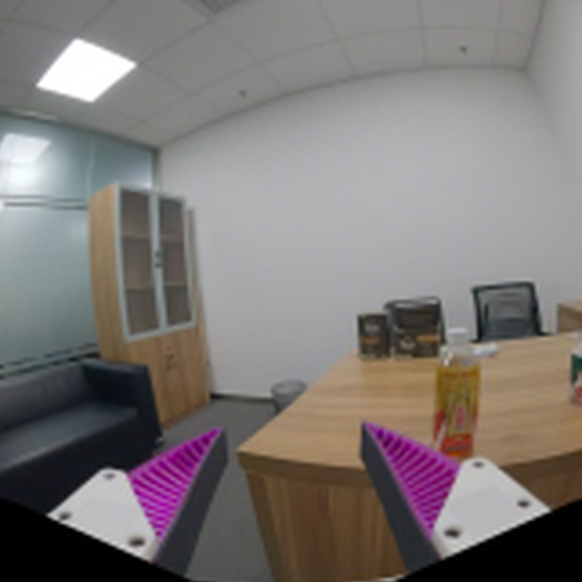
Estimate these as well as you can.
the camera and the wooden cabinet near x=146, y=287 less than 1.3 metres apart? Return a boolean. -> False
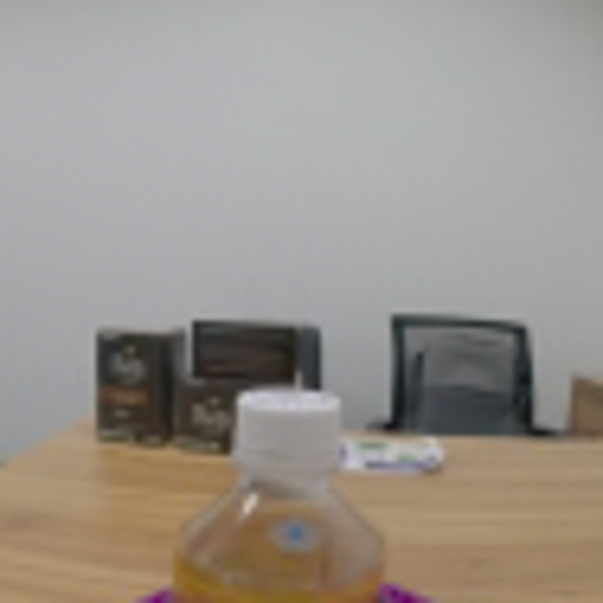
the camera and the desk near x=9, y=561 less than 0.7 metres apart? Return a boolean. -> True
